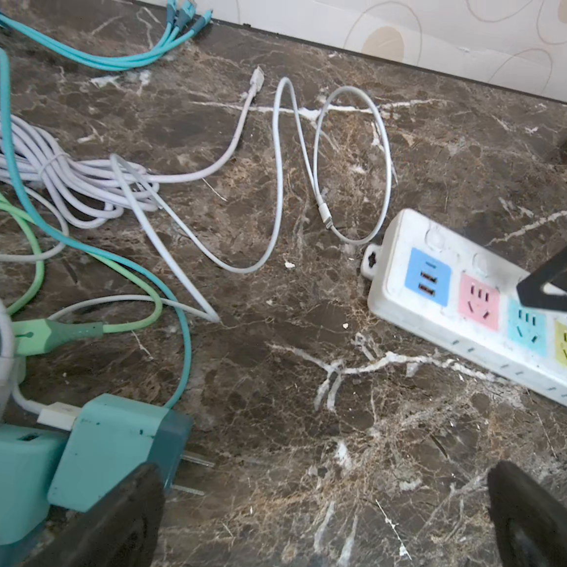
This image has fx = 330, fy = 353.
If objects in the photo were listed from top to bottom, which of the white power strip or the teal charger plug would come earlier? the white power strip
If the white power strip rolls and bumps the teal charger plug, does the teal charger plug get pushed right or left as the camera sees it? left
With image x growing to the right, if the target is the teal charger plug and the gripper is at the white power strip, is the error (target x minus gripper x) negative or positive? negative
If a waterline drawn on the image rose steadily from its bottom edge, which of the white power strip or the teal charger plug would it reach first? the teal charger plug
